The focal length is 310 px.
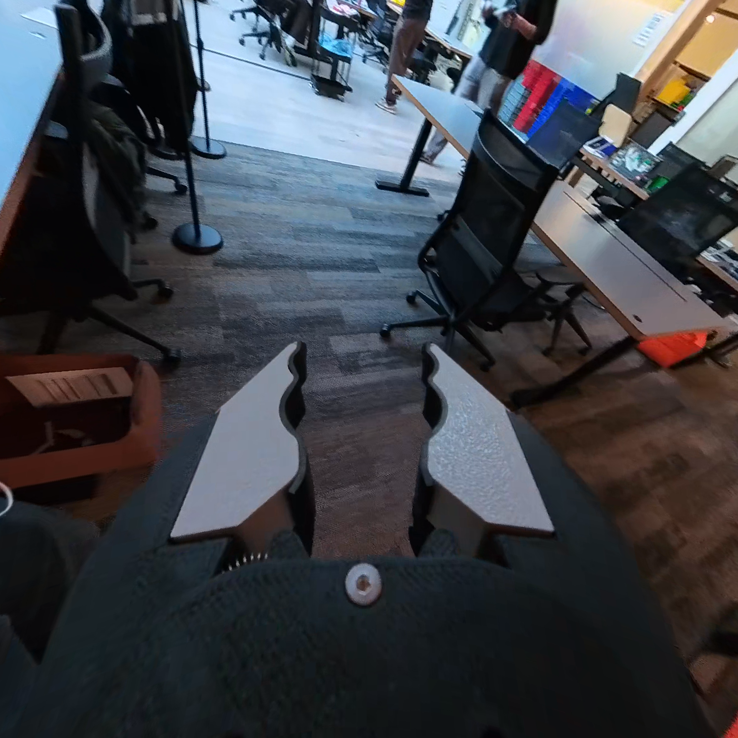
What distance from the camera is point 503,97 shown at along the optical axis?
281.1 cm

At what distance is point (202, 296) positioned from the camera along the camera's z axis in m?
1.517

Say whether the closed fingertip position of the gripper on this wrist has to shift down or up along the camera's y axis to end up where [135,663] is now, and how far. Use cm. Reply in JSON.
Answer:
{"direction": "down", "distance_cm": 5.3}

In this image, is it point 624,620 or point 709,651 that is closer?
point 624,620

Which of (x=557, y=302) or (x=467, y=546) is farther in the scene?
(x=557, y=302)

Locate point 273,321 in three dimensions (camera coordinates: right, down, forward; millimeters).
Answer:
(-484, -238, 1563)

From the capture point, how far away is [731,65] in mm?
3389

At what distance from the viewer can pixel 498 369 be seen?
73.55 inches

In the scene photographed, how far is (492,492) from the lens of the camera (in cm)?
6.9

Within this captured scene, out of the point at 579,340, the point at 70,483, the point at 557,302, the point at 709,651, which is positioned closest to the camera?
the point at 70,483

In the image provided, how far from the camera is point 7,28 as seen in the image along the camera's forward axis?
84.4 cm

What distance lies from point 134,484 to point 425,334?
1.503 m

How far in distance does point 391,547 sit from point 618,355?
138.6 cm

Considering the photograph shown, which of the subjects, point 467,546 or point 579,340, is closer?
point 467,546

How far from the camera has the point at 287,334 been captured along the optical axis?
1.549 metres

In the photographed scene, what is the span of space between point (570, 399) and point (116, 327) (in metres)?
2.341

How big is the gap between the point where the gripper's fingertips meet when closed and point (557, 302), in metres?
2.384

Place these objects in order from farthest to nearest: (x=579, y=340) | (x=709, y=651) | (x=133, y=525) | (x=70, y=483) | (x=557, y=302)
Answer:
(x=579, y=340)
(x=557, y=302)
(x=709, y=651)
(x=70, y=483)
(x=133, y=525)

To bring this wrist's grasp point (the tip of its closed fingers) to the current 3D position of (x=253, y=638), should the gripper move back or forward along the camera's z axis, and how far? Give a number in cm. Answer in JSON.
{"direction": "back", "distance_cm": 10.9}

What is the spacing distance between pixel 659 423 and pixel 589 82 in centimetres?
554.5

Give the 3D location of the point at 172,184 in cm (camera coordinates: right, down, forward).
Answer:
(-122.3, -114.6, 192.6)

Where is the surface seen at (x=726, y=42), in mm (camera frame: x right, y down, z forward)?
(4183, -3823, 3621)

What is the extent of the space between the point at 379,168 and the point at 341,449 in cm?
288.5

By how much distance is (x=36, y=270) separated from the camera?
798 mm

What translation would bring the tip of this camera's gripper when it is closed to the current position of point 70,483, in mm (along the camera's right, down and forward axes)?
(-934, 371, 816)

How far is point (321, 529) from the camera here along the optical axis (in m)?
1.108

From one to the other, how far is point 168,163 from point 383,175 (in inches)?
69.88
